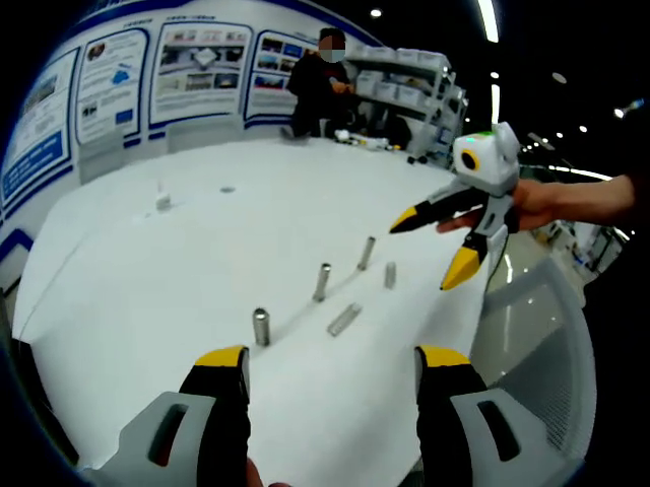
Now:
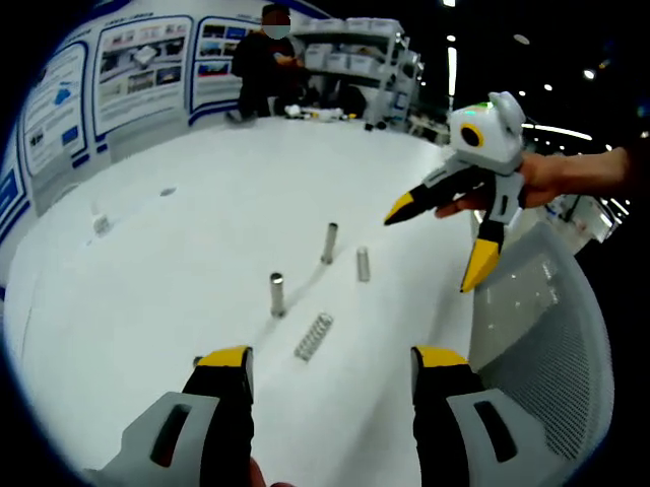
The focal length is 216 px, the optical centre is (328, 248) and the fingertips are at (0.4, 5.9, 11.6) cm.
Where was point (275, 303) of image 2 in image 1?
[318, 290]
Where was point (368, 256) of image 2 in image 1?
[395, 269]
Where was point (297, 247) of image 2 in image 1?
[338, 253]
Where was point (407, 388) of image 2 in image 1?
[412, 386]
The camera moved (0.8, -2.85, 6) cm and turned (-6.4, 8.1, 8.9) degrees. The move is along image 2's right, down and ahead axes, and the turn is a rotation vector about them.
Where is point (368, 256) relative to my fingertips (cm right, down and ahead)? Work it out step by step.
Same point in image 1: (395, 269)
Lens distortion: small
Corrected for the turn = (395, 269) rotated by (6.4, -8.1, -8.9) degrees = (363, 237)
Disparity in y = 237 − 256 = -19 px
Pixels from centre = 237 − 248 = -11 px
Depth = (focal length × move down − pixels from centre × move ahead) ÷ disparity = (216 × (-2.85) − (-11) × 6) ÷ (-19) = (-615.6 − (-66)) ÷ (-19) = -549.6 ÷ (-19) = 28.9 cm
Right of the camera = (x − centre x) × depth ÷ focal length = (368 − 328) × 28.9 ÷ 216 = 5.4 cm
Down from the camera = (y − centre y) × depth ÷ focal length = (256 − 248) × 28.9 ÷ 216 = 1.1 cm
From the fingertips = (right, down, depth) − fingertips = (5.4, 1.1, 28.9) − (0.4, 5.9, 11.6) = (5.0, -4.8, 17.3) cm
Between the fingers? no
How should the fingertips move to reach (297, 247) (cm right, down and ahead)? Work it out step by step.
Same point in image 1: (338, 253)
Lens distortion: small
Corrected for the turn = (338, 253) rotated by (6.4, -8.1, -8.9) degrees = (306, 230)
Disparity in y = 230 − 247 = -17 px
Pixels from centre = 230 − 248 = -18 px
Depth = (focal length × move down − pixels from centre × move ahead) ÷ disparity = (216 × (-2.85) − (-18) × 6) ÷ (-17) = (-615.6 − (-108)) ÷ (-17) = -507.6 ÷ (-17) = 29.9 cm
Right of the camera = (x − centre x) × depth ÷ focal length = (297 − 328) × 29.9 ÷ 216 = -4.3 cm
Down from the camera = (y − centre y) × depth ÷ focal length = (247 − 248) × 29.9 ÷ 216 = -0.1 cm
From the fingertips = (right, down, depth) − fingertips = (-4.3, -0.1, 29.9) − (0.4, 5.9, 11.6) = (-4.7, -6.0, 18.3) cm
Between the fingers? no
